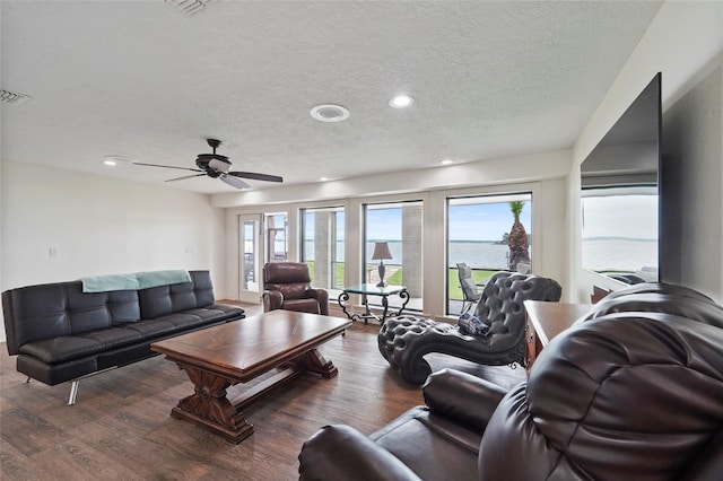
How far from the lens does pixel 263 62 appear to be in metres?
1.87

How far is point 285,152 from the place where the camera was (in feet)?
12.4

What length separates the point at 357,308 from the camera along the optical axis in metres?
5.60

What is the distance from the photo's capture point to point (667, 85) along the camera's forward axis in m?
1.36

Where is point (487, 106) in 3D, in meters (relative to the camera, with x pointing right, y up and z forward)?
(1.04, 1.11, 2.47)

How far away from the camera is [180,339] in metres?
2.51

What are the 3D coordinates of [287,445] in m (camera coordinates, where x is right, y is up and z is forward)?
(-0.48, -1.34, 1.95)

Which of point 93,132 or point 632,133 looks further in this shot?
point 93,132

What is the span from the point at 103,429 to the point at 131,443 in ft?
1.11

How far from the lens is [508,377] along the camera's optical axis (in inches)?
114

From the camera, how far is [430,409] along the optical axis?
4.71 feet

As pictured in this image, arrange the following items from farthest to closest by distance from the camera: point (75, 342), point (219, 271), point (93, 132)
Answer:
point (219, 271) → point (93, 132) → point (75, 342)

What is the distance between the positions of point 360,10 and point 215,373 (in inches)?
91.2

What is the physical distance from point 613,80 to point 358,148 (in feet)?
7.70

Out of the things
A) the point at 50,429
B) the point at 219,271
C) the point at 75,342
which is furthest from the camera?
the point at 219,271

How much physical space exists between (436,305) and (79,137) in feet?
16.3

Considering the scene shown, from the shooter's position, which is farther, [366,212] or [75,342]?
[366,212]

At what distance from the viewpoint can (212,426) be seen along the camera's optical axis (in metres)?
2.08

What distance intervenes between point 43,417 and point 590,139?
4899mm

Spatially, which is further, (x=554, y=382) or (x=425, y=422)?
(x=425, y=422)

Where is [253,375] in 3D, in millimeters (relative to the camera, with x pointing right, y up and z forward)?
(-726, -909, 2014)

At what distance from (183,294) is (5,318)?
1529mm

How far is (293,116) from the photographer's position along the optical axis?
8.81 ft
